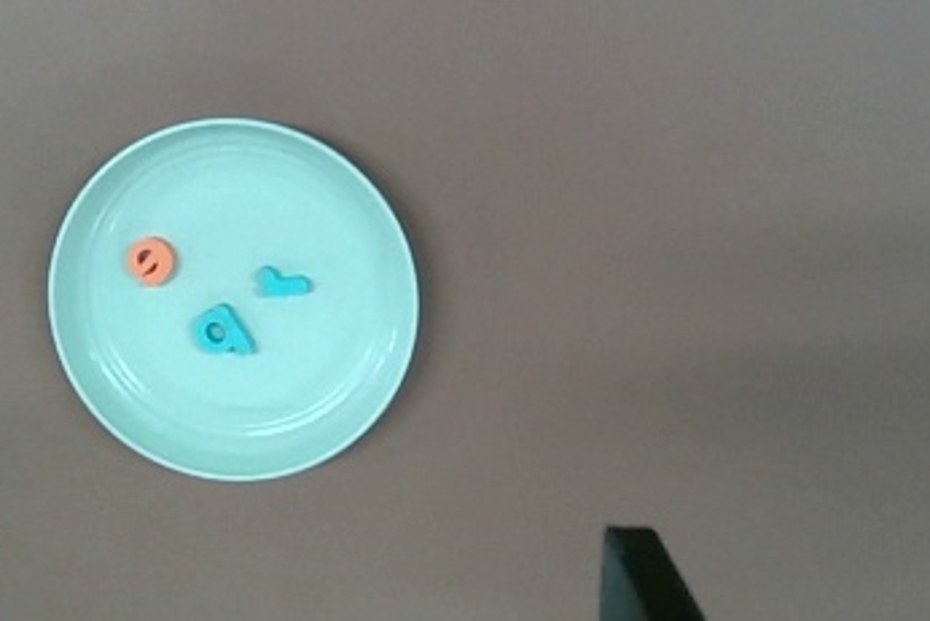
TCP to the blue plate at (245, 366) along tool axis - 407 mm
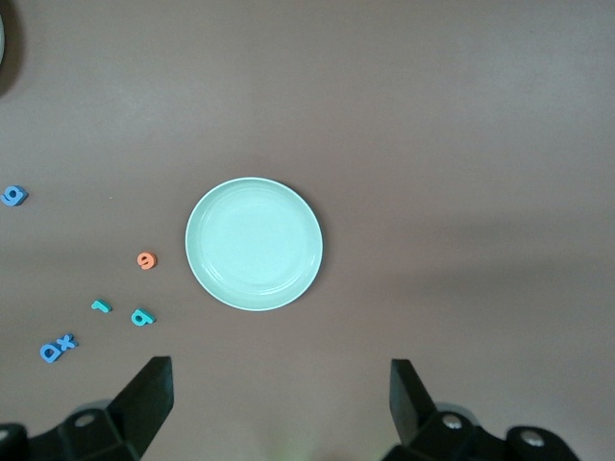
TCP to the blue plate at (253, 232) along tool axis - 392 mm
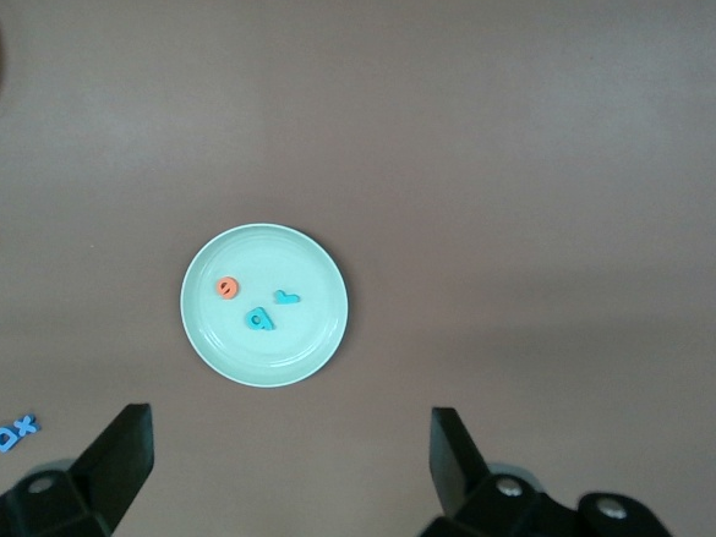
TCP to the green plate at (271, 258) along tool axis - 409 mm
